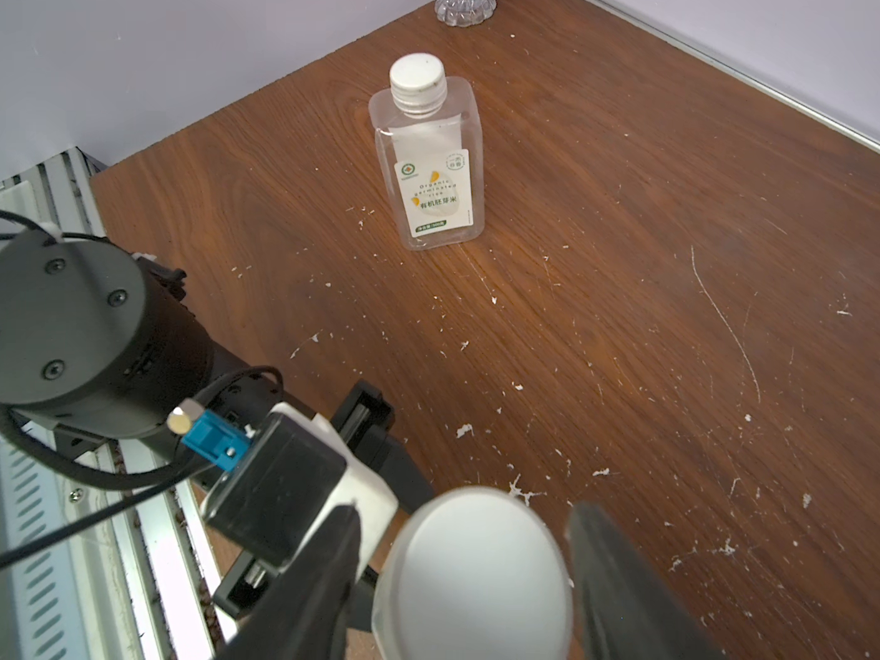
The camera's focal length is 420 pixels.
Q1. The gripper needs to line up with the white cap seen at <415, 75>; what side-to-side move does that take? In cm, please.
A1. 2.5 cm to the left

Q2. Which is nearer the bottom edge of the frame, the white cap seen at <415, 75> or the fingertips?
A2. The fingertips

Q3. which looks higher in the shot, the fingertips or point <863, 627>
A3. The fingertips

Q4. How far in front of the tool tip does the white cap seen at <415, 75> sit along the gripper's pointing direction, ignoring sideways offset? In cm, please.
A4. About 26.6 cm

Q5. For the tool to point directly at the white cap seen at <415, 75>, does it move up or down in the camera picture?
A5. Up

